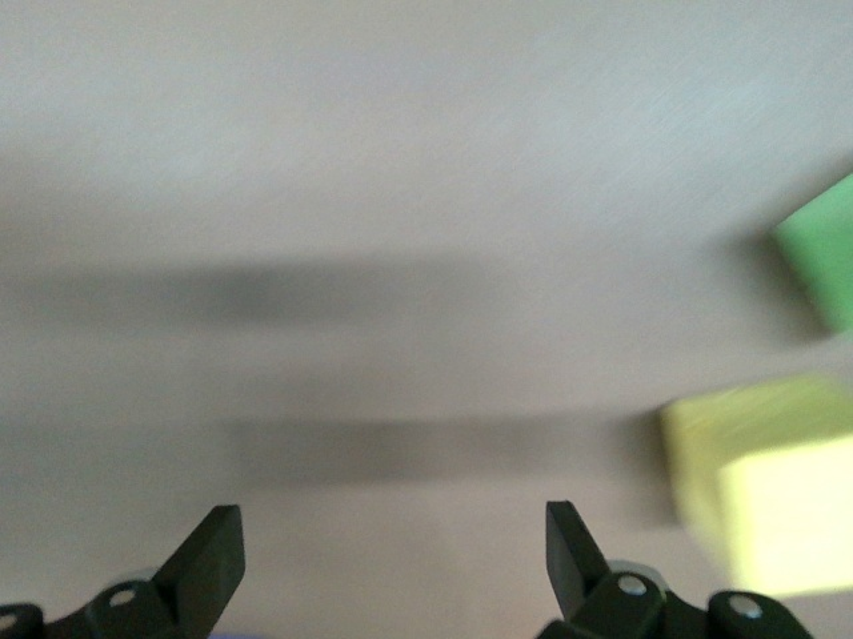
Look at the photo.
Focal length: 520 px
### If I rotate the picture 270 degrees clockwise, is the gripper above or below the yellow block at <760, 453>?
below

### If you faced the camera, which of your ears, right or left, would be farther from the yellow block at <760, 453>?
right

